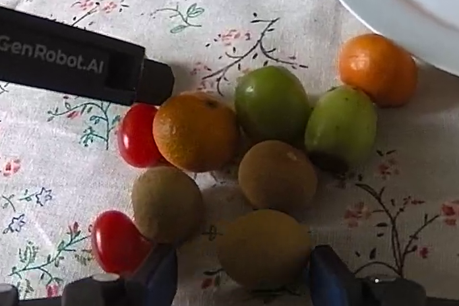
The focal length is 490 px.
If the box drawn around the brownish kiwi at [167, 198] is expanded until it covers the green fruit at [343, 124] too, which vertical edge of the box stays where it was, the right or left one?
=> left
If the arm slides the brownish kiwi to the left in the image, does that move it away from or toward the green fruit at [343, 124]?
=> away from
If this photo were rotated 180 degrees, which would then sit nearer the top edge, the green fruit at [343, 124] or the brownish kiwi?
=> the brownish kiwi
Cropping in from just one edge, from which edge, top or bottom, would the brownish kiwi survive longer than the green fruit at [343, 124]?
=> top
